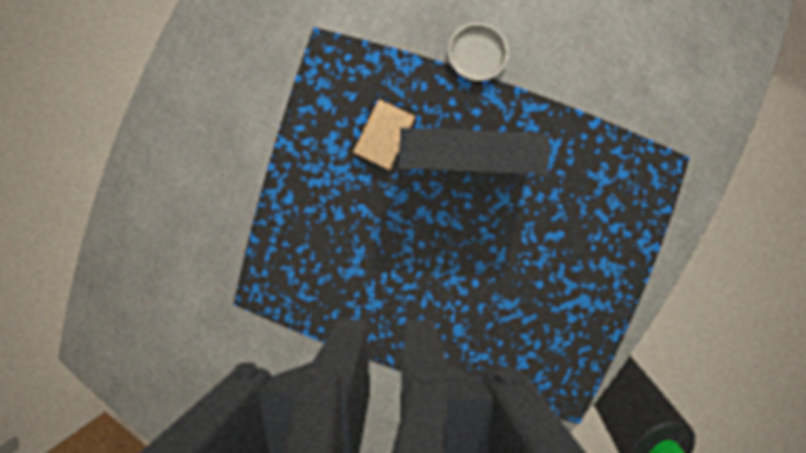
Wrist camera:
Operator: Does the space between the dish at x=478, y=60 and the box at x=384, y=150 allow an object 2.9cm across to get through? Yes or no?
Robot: yes
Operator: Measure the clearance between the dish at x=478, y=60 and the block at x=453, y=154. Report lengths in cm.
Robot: 5.3cm
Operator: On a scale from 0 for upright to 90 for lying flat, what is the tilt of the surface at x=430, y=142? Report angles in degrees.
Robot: 90 degrees
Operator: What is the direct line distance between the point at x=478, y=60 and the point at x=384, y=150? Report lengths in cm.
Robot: 12.3cm
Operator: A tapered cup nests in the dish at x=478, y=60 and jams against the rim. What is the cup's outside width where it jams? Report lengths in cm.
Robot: 5.1cm
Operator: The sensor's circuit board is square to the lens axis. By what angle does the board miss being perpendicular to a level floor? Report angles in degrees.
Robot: 80 degrees
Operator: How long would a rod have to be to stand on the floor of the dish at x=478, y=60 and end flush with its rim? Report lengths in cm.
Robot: 1.0cm
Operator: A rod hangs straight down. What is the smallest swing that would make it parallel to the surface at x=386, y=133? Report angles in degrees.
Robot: 90 degrees
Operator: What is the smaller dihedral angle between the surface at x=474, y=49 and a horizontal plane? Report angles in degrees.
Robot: 0 degrees
